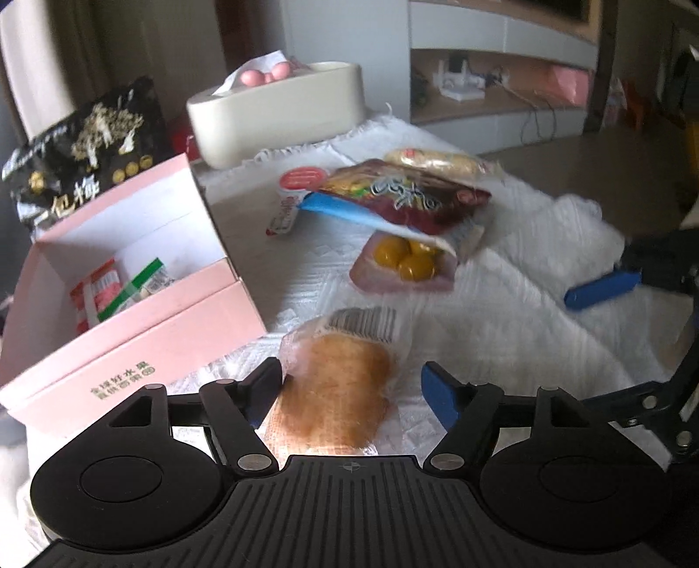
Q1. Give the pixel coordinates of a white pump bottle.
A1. I'd need a view that shows the white pump bottle, and this one doesn't.

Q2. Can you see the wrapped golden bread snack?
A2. yes

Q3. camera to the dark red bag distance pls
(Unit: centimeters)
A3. Maybe 22.1cm.

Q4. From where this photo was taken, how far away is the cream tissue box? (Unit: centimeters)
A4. About 35.2cm from the camera.

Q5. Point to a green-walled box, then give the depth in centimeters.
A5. I don't see the green-walled box anywhere in the frame.

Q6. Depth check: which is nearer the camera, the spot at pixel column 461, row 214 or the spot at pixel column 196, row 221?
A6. The spot at pixel column 461, row 214 is nearer the lens.

